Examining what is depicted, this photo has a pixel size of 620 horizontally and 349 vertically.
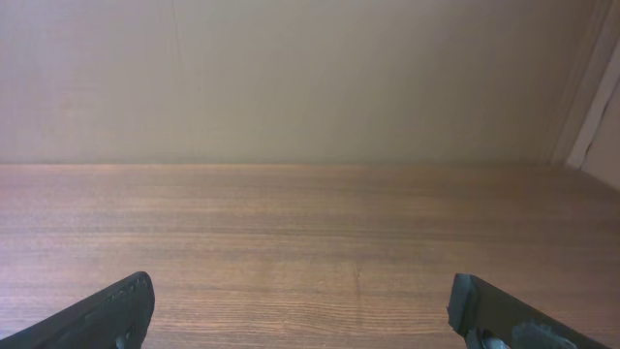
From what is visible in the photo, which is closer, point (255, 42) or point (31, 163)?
point (255, 42)

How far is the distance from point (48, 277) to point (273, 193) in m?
0.305

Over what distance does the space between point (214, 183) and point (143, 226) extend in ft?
0.481

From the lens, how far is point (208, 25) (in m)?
0.535

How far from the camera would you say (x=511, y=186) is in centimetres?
54.5

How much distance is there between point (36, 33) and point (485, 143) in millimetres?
852

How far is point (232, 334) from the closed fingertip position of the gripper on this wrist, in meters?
0.233

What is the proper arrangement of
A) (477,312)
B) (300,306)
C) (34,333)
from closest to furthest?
(34,333)
(477,312)
(300,306)

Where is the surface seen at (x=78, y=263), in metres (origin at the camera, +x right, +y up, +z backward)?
(-0.273, -0.107, -0.372)

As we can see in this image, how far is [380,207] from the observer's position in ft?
1.586

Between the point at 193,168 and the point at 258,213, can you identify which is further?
the point at 193,168

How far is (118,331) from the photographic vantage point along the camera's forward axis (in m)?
0.078

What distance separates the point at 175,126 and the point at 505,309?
63.2cm

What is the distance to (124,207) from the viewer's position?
19.08 inches

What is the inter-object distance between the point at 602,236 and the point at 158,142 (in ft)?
2.434

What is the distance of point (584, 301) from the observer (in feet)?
1.049

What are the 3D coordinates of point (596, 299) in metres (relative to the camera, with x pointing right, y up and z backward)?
(0.300, -0.130, -0.323)

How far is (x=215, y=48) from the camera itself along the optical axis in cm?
55.1

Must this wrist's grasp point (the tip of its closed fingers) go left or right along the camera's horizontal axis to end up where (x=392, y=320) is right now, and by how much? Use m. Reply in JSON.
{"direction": "right", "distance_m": 0.083}

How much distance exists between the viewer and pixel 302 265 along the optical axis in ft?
1.214

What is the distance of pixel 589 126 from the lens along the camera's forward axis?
23.32 inches

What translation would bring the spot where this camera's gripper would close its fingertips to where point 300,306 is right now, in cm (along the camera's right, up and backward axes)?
(-0.6, -9.9, -22.1)

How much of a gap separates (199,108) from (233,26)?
16.3 cm

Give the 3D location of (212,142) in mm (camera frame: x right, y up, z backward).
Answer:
(-188, 63, -628)

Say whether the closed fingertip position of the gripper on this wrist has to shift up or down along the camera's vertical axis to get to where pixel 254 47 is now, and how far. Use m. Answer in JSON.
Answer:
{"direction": "up", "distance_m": 0.256}

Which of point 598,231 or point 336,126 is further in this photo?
point 336,126

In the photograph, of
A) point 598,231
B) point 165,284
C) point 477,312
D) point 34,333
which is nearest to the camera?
point 34,333
